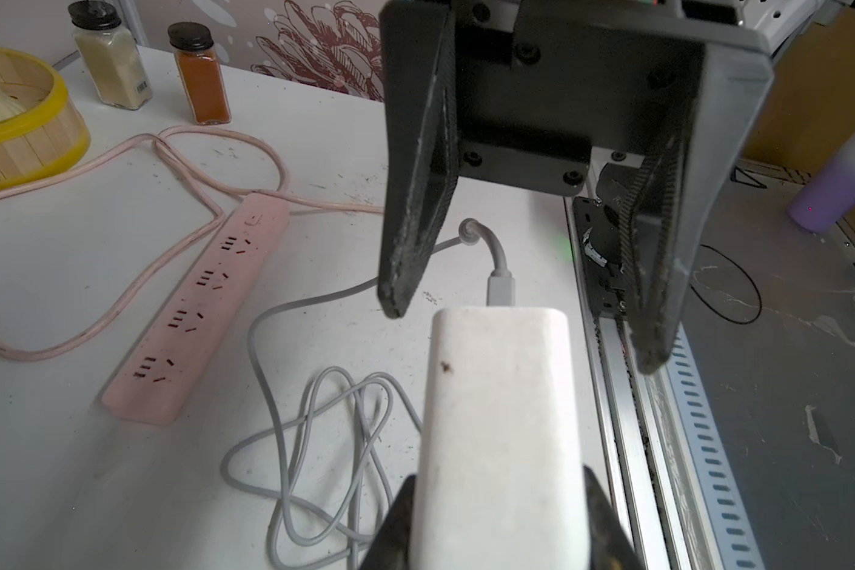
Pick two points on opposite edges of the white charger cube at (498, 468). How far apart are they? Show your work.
True span ≈ 2.9 cm
Edges: (419, 468), (582, 468)
Span in pixels = 582 - 419 = 163 px
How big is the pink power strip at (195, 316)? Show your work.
True span ≈ 22.7 cm
Edges: (130, 419), (272, 197)
Span in pixels = sqrt((272 - 130)^2 + (419 - 197)^2) = 264 px
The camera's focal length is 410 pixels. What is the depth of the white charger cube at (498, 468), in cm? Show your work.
Distance = focal length * true span / span in pixels = 410 * 2.9 / 163 = 7.3 cm
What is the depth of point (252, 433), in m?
0.327
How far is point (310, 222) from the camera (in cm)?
47.7
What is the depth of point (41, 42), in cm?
56.8
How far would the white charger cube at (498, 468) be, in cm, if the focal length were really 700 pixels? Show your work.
Distance = focal length * true span / span in pixels = 700 * 2.9 / 163 = 12.5 cm
